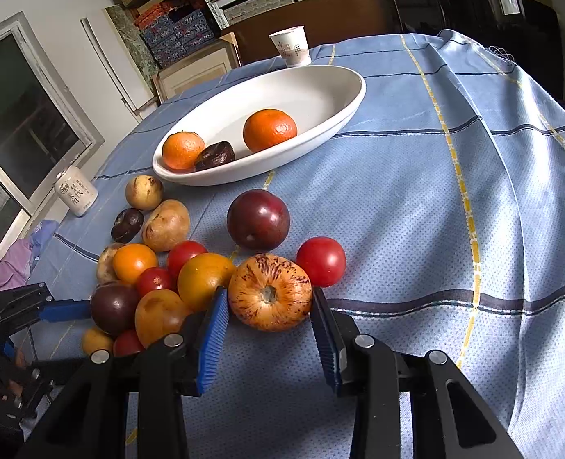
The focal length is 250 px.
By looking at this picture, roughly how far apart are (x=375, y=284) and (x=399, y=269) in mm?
16

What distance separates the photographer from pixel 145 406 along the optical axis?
0.04 m

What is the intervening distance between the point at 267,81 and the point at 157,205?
24.5 centimetres

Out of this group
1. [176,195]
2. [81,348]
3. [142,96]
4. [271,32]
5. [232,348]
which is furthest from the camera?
[142,96]

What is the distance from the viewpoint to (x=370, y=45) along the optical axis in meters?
0.41

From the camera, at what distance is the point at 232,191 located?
225 mm

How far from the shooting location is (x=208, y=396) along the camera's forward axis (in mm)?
112

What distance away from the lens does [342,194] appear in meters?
0.18

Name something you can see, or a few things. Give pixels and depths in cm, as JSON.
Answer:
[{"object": "speckled orange-brown fruit", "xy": [270, 297], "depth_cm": 11.6}, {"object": "white oval bowl", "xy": [333, 85], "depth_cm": 27.4}, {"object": "drink can", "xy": [76, 192], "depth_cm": 33.3}, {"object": "paper cup", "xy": [290, 46], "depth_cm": 39.7}, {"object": "dark plum", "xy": [258, 219], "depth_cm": 14.8}, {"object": "red tomato", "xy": [322, 260], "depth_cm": 12.8}]

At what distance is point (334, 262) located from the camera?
0.13 m

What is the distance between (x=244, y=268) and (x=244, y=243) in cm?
3.9

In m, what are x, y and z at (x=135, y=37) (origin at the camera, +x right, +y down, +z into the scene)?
(-0.974, -1.313, 1.121)

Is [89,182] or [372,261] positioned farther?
[89,182]

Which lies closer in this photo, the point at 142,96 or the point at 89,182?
the point at 89,182

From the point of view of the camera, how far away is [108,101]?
3.656 feet

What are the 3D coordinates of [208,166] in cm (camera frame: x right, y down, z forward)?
(-6.5, -5.6, 21.3)

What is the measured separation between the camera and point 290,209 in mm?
187

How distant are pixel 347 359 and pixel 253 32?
1459 mm
